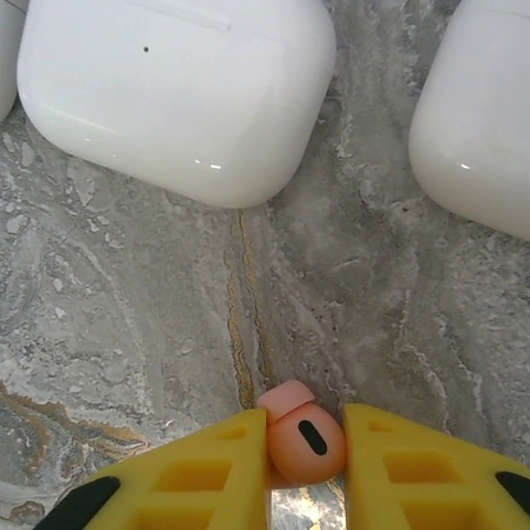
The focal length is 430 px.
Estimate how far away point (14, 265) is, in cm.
10.5
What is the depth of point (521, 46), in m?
0.067
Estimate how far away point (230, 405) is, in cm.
9.9
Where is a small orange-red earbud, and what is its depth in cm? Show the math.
Position in the image: (307, 442)
Endpoints: (294, 380), (312, 482)
Apparent span = sqrt((312 - 294)^2 + (482 - 380)^2) = 104 px
Actual span ≈ 2.0 cm
Depth = focal length * actual span / apparent span = 430 * 2.0 / 104 = 8.3 cm
